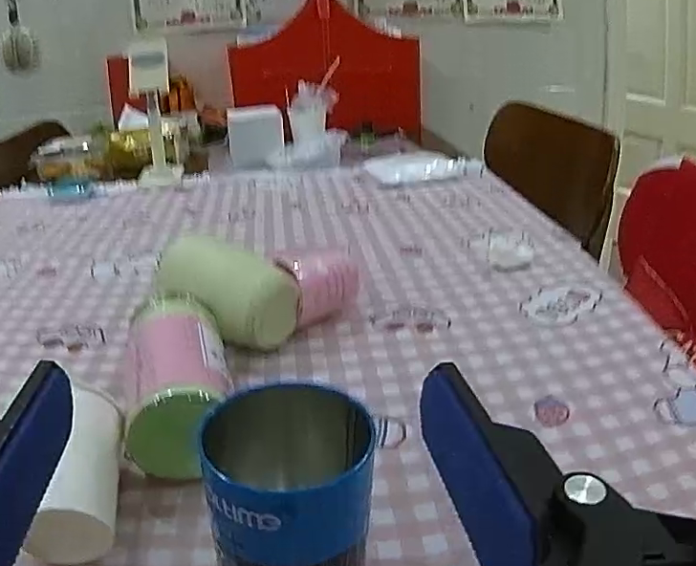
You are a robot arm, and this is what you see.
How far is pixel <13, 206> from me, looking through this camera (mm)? about 835 millimeters
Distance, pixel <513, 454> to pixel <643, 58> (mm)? about 2540 millimeters
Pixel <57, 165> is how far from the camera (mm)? about 965 millimeters
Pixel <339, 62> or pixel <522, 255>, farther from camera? pixel <339, 62>
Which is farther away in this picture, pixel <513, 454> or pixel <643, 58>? pixel <643, 58>
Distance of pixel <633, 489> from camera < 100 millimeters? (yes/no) no
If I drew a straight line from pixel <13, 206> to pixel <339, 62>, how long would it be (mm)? about 708 millimeters
